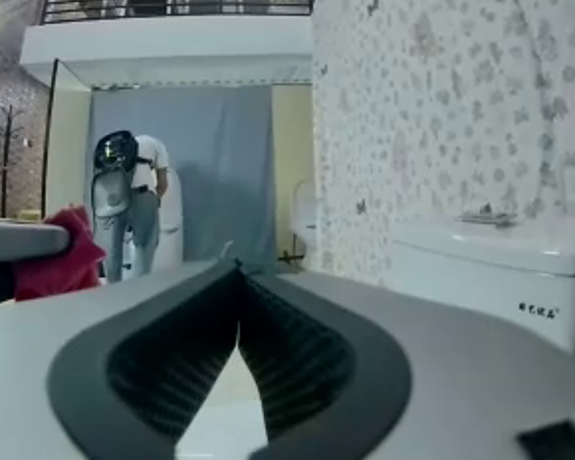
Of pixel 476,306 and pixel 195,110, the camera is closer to pixel 476,306.
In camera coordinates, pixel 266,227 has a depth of 2.79 metres.
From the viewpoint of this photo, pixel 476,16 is 0.46 metres away.
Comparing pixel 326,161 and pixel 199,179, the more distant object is pixel 199,179.
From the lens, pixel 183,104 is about 2.59 metres away.
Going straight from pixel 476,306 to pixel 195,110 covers 2.78 metres.
